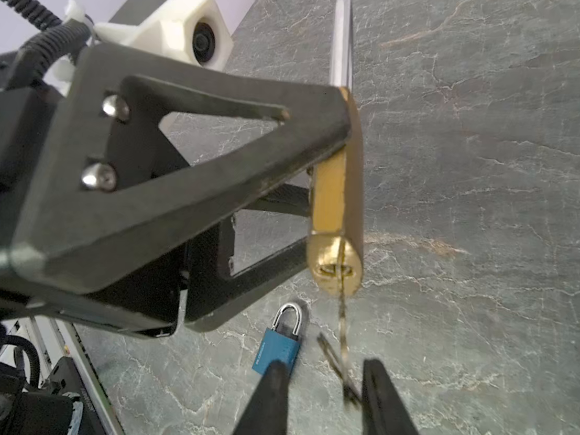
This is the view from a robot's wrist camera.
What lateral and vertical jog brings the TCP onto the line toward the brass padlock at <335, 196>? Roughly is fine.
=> right by 0.00 m; up by 0.04 m
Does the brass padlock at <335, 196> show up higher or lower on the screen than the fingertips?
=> higher
